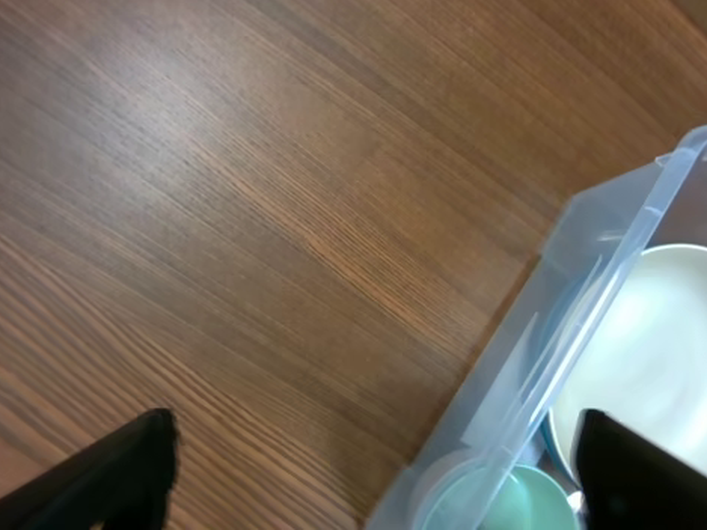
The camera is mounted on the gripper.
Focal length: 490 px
L/R of the white bowl at 682,365 w.r.t. gripper ... Right
jaw tips to the white bowl at 682,365 forward along the gripper's axis ... 25.4cm
